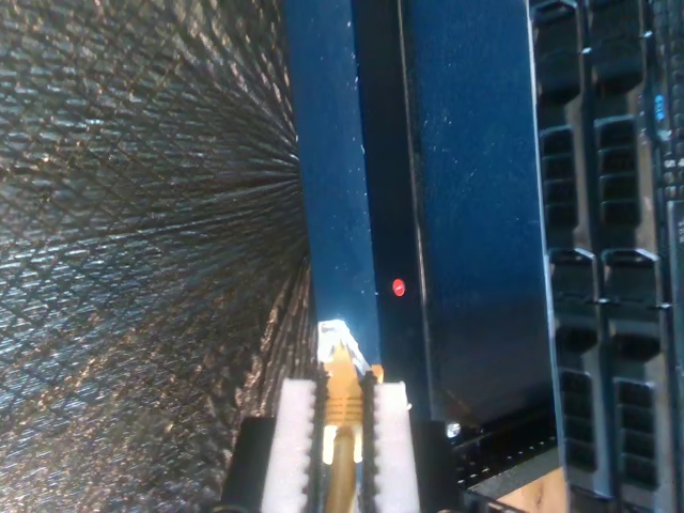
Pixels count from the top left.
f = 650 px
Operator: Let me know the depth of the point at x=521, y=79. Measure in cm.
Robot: 50.9 centimeters
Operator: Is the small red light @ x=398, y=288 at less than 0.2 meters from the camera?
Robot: no
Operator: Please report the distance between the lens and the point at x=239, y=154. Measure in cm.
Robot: 32.4 centimeters
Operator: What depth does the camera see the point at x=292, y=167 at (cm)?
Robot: 34.6 centimeters
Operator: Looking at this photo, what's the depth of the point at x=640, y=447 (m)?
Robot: 0.279 meters
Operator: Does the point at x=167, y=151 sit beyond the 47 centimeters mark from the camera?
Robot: no
